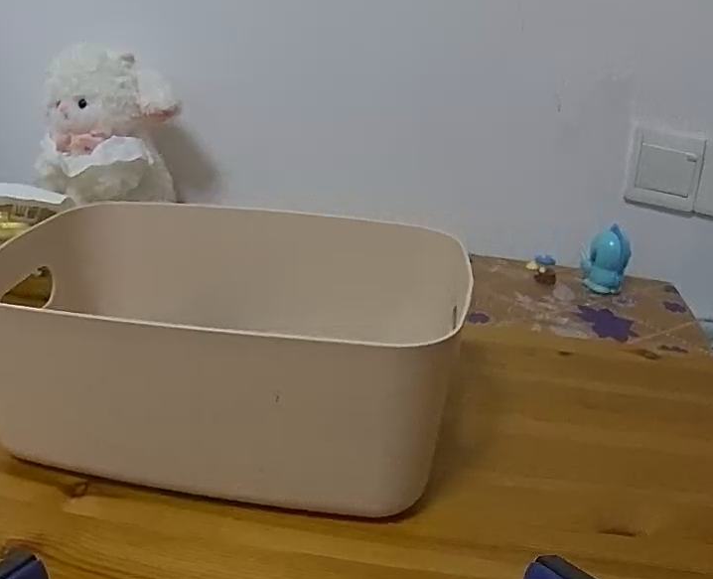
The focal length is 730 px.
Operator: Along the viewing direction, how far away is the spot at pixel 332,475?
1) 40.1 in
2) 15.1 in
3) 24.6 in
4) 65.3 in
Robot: 2) 15.1 in
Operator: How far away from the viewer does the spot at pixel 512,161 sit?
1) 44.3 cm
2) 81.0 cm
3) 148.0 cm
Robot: 2) 81.0 cm
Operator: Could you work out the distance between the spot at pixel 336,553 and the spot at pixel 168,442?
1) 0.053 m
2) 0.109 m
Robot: 2) 0.109 m
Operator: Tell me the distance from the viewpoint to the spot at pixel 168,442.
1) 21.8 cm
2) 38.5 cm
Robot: 2) 38.5 cm
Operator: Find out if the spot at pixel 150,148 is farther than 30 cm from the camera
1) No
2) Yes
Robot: 2) Yes
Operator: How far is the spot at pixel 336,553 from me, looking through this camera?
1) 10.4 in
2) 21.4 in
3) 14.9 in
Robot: 3) 14.9 in
